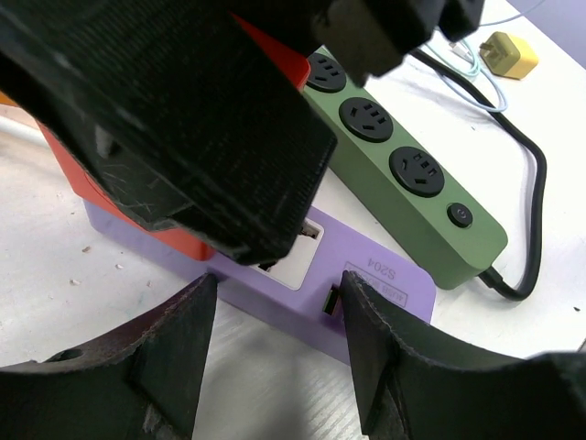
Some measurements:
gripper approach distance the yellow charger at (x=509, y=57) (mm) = 286
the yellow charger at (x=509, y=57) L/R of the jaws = right
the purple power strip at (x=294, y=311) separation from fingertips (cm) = 1.4
